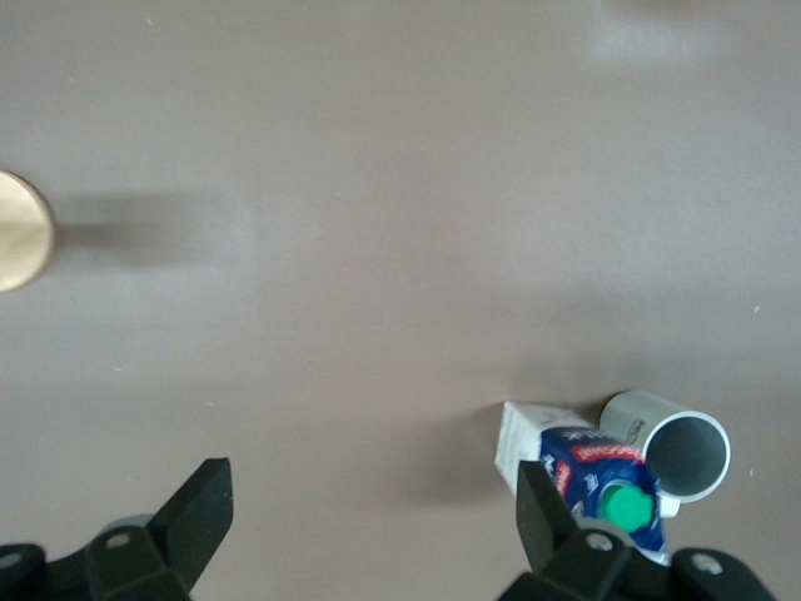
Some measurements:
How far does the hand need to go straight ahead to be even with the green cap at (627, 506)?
The gripper's remaining advance to be level with the green cap at (627, 506) is 15.9 cm.
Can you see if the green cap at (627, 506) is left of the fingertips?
No
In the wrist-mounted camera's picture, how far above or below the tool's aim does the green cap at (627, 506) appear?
On the wrist cam picture, the green cap at (627, 506) is away from where the fingers aim, vertically, by 9.0 cm down.
